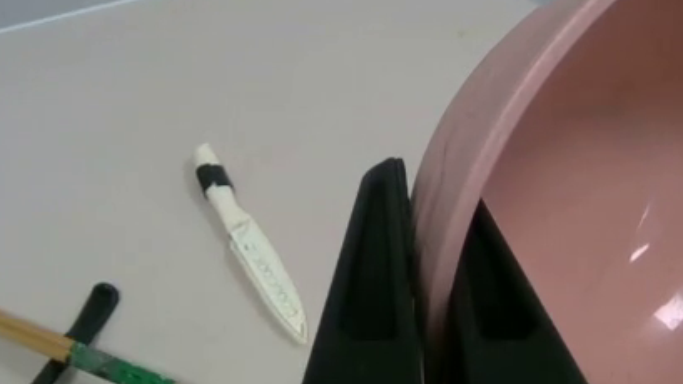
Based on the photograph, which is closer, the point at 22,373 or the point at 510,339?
the point at 510,339

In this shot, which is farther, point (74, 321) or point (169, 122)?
point (169, 122)

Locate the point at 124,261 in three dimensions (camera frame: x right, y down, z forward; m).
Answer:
(-0.154, 0.050, 0.397)

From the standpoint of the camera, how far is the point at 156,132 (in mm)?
511

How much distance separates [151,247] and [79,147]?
0.480 feet

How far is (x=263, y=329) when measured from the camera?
356 mm

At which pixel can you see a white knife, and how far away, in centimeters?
[251,252], 39.5 centimeters

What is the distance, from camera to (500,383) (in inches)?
2.72

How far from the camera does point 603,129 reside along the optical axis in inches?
5.34

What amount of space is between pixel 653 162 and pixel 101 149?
458 millimetres

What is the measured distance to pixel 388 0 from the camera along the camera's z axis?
0.746 meters

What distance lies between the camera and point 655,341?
146 mm

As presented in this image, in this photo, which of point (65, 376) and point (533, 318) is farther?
point (65, 376)

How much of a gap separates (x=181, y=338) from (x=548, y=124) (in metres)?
0.290

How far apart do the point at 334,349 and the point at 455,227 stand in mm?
25

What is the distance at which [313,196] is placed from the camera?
0.452 metres

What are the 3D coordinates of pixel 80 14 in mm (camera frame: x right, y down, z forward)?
(-300, -205, 655)

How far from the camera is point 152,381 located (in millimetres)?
298
